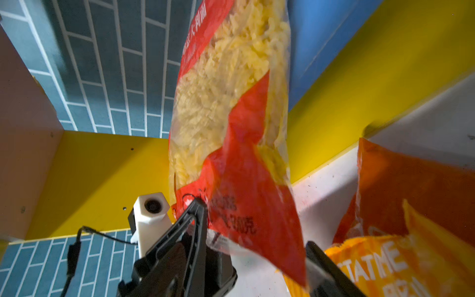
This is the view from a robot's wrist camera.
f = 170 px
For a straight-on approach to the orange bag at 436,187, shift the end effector 14 cm to the right and 1 cm up.
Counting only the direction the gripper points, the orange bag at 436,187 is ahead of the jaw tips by 4 cm.
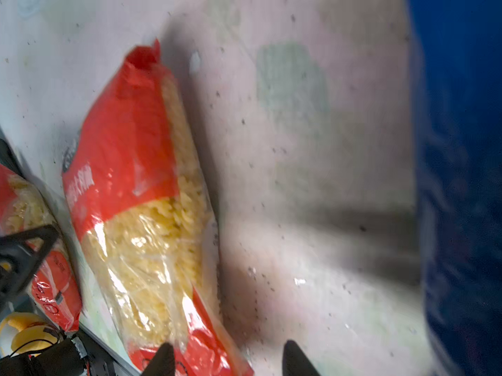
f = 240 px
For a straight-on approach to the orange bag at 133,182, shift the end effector 5 cm to the left and 5 cm up.
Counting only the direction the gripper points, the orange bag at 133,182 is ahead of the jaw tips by 6 cm.
